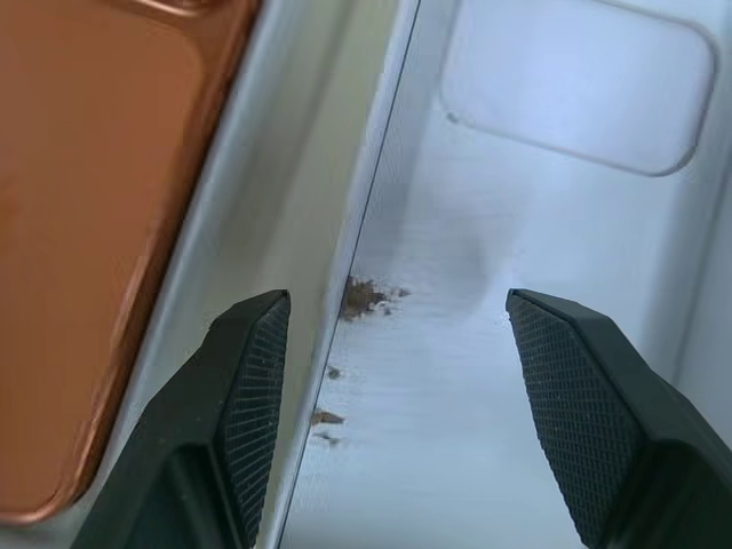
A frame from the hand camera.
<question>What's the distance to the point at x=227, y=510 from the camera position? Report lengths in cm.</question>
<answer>around 6.2cm</answer>
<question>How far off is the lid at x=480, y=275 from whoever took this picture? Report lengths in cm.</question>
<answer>around 11.7cm</answer>
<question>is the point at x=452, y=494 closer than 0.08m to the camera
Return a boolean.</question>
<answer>false</answer>
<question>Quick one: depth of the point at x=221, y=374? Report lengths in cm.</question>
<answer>around 6.6cm</answer>
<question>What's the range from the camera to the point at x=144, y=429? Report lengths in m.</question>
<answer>around 0.059m</answer>
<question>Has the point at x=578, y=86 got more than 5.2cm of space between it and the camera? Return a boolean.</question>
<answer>true</answer>
